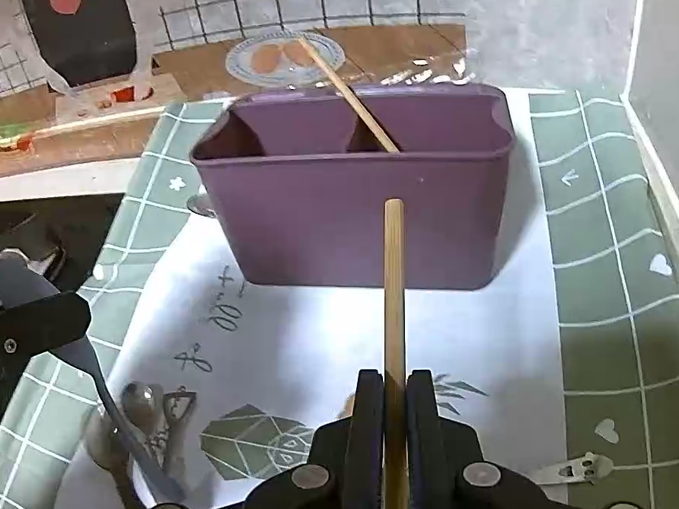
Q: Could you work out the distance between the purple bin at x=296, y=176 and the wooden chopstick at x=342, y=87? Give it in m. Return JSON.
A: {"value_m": 0.078}
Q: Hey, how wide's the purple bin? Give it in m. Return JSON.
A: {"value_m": 0.115}
